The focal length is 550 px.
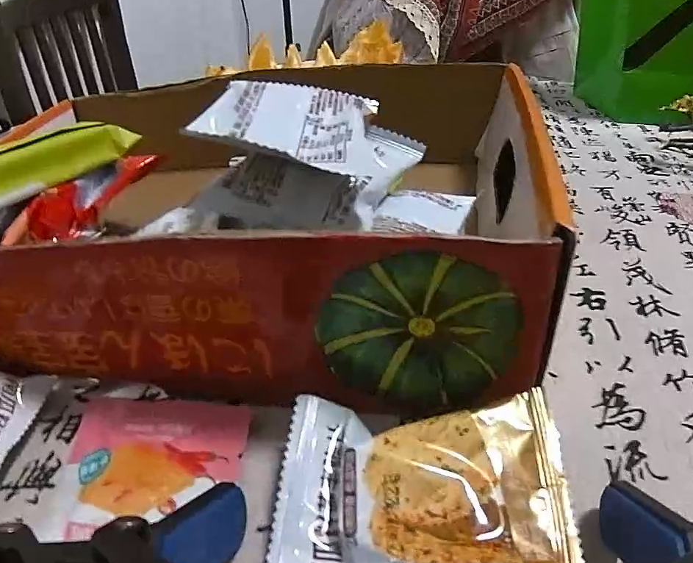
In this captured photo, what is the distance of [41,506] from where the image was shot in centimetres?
15.8

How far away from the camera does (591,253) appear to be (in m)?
0.253

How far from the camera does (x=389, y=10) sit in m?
0.972

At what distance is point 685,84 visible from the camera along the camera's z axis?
1.356 feet

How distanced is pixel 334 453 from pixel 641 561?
0.084 meters

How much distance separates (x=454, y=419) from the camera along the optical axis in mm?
148

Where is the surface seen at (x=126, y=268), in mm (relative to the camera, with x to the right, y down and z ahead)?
(-67, -5, 157)

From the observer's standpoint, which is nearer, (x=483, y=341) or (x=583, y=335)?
(x=483, y=341)

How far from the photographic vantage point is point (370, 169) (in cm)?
17.8

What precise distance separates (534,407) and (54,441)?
0.173 metres

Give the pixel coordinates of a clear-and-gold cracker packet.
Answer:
[424, 506]

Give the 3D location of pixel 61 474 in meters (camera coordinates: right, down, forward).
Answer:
(-0.105, 0.064, 0.168)

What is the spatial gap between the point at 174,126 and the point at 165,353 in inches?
9.72

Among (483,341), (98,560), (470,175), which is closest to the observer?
(98,560)

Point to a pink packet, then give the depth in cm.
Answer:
(159, 469), 16.3 cm

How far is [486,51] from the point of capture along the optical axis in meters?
1.042

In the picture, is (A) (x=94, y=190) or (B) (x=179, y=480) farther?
(A) (x=94, y=190)

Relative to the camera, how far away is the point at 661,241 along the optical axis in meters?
0.260

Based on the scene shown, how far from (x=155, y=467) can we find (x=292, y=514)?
0.186 feet
